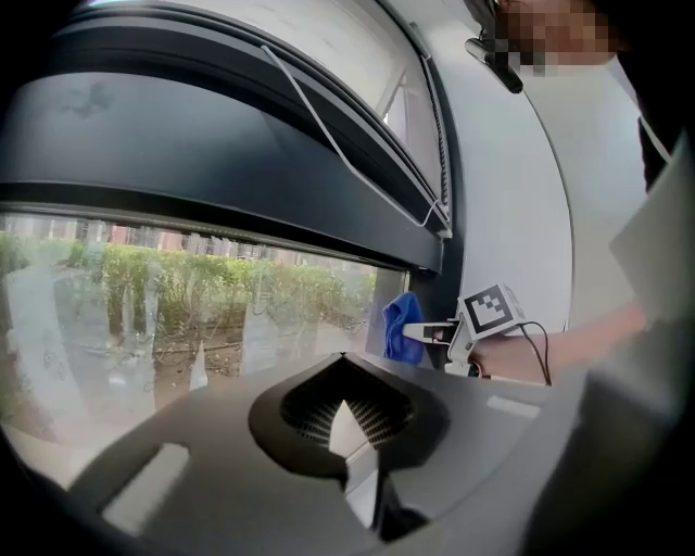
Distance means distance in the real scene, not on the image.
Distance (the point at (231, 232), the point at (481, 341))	0.31 m
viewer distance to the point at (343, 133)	0.09 m
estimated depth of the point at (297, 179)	0.09 m
